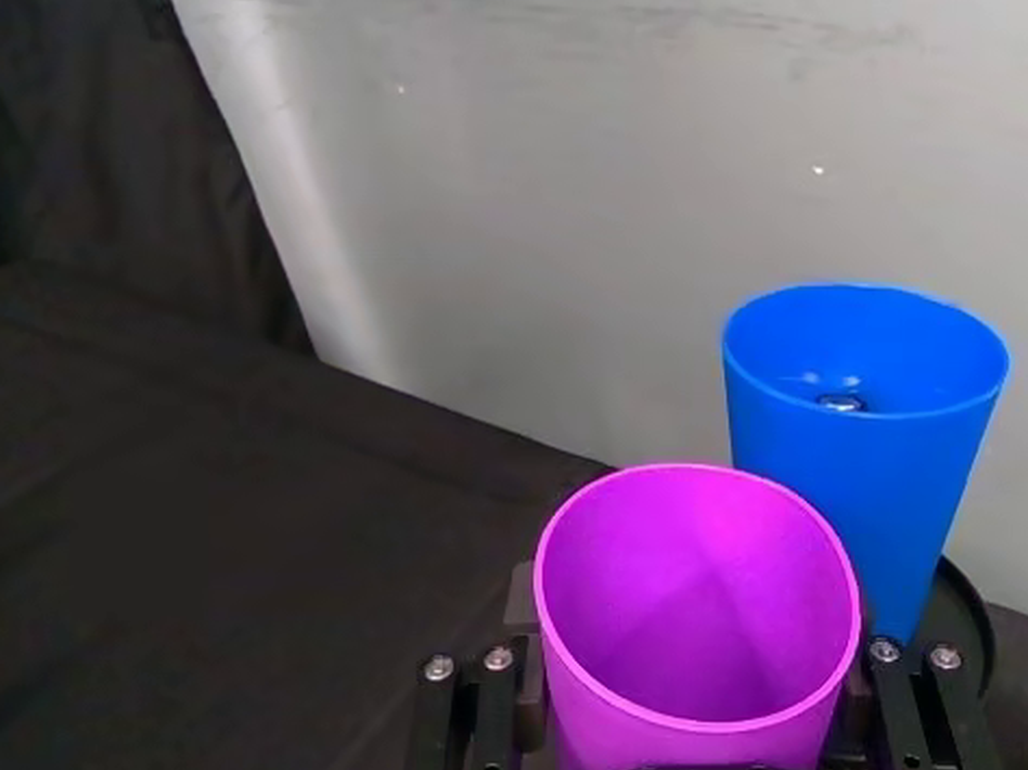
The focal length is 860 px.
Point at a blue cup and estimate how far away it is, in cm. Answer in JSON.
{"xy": [829, 361], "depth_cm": 22.0}
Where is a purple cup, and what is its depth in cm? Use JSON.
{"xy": [695, 591], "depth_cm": 16.0}
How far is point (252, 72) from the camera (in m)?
0.882
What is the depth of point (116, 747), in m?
0.322
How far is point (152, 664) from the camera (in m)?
0.353
